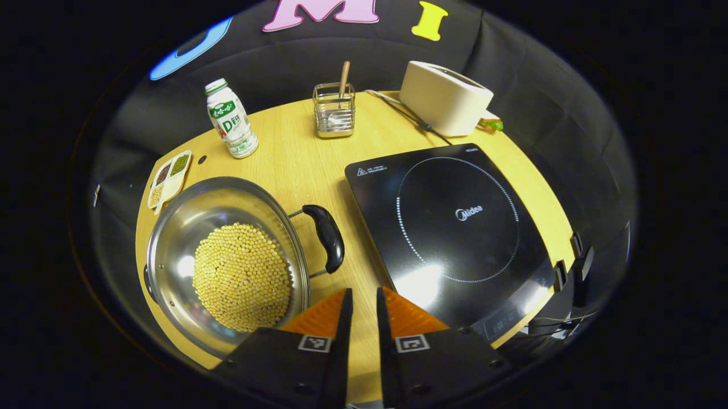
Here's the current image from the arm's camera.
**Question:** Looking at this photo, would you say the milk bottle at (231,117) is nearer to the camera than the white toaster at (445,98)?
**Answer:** yes

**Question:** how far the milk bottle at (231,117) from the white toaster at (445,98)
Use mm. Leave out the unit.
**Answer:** 391

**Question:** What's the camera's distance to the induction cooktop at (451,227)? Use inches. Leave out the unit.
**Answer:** 7.4

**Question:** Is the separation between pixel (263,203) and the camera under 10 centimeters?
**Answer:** no

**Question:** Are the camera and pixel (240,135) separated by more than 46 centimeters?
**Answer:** no

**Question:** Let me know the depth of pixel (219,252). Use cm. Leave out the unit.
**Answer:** 19.9

